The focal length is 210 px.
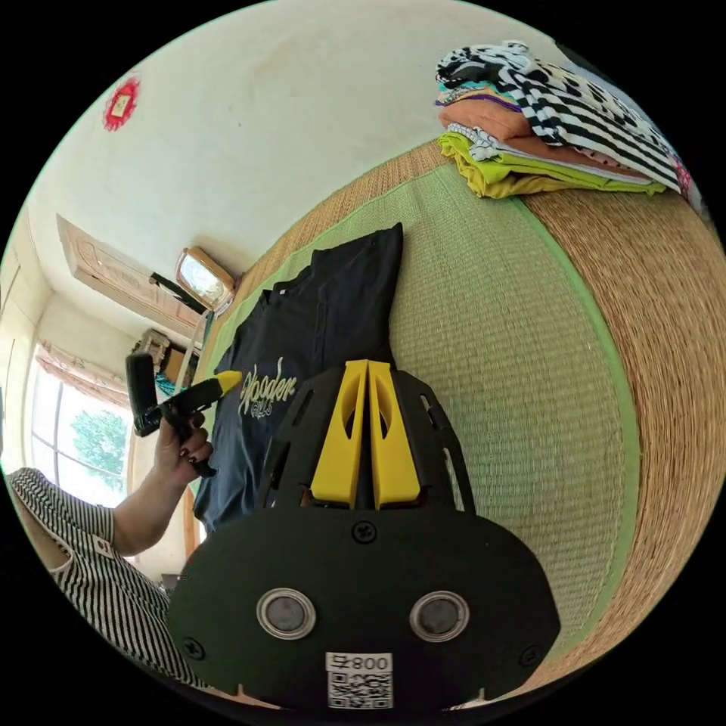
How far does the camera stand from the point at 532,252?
0.141m

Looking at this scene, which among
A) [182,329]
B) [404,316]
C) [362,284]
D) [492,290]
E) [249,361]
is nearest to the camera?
[492,290]

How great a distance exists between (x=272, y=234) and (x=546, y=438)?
3.052 feet

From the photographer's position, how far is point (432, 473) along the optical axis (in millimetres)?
63

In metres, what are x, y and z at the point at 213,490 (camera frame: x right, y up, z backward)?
(-0.341, -0.275, -0.355)

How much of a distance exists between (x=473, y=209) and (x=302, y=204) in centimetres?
61.2

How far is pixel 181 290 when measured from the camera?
93.7 cm

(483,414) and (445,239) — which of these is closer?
(483,414)

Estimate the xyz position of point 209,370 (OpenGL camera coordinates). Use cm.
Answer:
(-64.3, -1.2, -73.3)

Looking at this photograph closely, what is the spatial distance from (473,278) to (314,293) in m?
0.251

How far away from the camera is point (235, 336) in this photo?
543 mm

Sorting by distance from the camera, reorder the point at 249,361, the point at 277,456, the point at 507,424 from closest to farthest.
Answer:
the point at 277,456 < the point at 507,424 < the point at 249,361

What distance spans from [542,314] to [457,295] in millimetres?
78

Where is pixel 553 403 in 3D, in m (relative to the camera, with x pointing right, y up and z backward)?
(0.124, -0.023, -0.106)

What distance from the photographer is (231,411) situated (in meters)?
0.418

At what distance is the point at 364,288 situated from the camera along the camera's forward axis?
0.818ft

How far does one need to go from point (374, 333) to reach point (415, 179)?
0.340 meters

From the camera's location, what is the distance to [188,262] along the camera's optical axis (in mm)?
707

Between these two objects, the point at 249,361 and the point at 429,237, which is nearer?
the point at 429,237

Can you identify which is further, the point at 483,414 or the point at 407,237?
the point at 407,237

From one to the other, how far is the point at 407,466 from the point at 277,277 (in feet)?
1.908

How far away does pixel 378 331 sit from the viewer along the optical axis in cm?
21.2

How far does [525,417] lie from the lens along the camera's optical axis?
114mm
